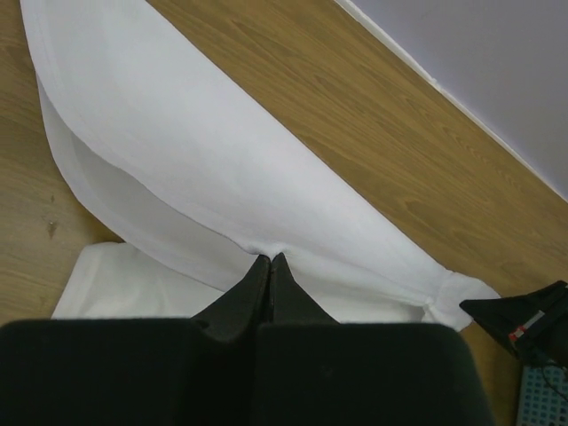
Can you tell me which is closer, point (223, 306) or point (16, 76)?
point (223, 306)

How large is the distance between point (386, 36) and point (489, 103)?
9.12 inches

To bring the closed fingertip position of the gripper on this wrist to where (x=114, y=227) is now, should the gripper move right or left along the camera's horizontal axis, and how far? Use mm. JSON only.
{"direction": "left", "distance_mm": 142}

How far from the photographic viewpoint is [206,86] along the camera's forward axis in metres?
0.36

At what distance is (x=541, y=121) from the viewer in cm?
62.2

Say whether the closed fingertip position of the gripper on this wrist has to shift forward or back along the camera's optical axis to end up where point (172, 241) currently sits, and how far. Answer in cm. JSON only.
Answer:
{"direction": "forward", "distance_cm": 14.9}

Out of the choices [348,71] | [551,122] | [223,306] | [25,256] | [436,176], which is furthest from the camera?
[551,122]

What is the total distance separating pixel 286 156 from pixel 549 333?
353 mm

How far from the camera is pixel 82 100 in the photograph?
29.4 cm

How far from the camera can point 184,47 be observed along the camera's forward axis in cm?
36.5

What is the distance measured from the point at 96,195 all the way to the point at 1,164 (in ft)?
0.23

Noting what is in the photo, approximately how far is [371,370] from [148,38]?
0.39m

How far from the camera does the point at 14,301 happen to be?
10.32 inches

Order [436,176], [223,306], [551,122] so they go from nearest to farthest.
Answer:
[223,306], [436,176], [551,122]

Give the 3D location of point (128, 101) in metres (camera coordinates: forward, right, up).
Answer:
(0.311, -0.143, 0.104)

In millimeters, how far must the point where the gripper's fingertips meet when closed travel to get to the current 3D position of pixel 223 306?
62

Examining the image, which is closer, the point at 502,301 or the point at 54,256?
the point at 54,256

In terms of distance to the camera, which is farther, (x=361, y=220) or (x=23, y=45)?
(x=361, y=220)

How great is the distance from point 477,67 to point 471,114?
9.7 centimetres

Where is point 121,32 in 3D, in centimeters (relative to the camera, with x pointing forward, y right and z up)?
(32.7, -15.7, 17.6)

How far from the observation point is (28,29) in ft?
0.98

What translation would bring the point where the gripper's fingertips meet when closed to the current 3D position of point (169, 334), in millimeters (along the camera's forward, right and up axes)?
(-116, -5, 7)

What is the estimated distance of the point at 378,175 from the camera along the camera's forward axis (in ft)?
1.59

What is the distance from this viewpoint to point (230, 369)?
0.05 metres

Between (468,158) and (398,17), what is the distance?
10.35 inches

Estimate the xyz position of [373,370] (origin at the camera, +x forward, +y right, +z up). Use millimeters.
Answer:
(30, 8, -14)

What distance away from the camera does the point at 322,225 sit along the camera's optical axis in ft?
1.30
